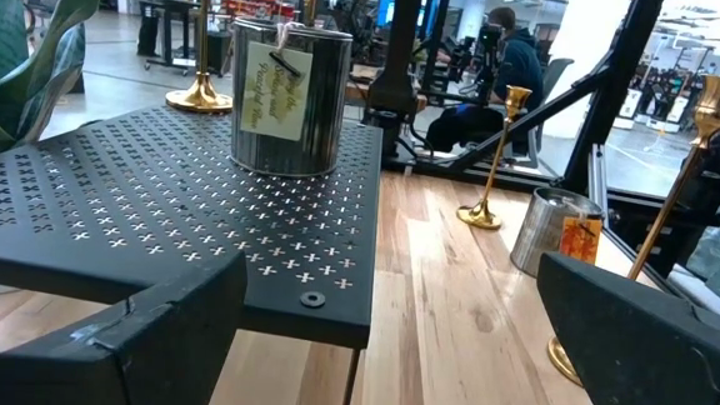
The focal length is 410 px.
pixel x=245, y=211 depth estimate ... 212 mm
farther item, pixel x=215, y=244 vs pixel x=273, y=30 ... pixel x=273, y=30
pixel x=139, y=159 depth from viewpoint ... 253 mm
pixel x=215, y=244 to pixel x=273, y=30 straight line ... 137 mm
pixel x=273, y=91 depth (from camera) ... 251 mm
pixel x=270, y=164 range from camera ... 267 mm
